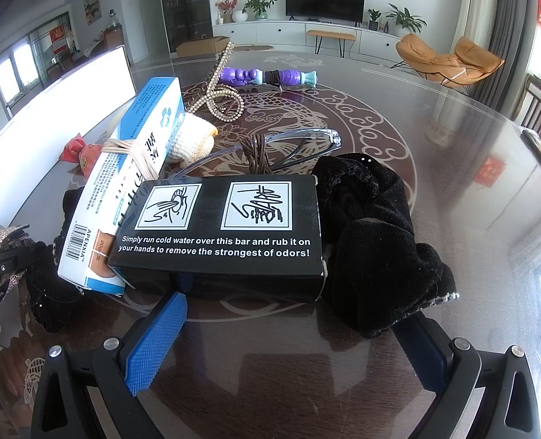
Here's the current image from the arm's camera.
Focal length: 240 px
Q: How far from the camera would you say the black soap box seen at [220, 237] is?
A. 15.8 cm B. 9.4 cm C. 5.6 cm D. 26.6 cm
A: B. 9.4 cm
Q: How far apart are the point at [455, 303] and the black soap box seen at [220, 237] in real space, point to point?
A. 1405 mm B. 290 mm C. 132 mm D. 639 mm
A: C. 132 mm
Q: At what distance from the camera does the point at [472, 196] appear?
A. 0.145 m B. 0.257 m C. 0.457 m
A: A. 0.145 m
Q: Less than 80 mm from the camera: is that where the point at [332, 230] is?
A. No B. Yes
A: A. No
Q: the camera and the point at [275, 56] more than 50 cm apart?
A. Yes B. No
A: B. No
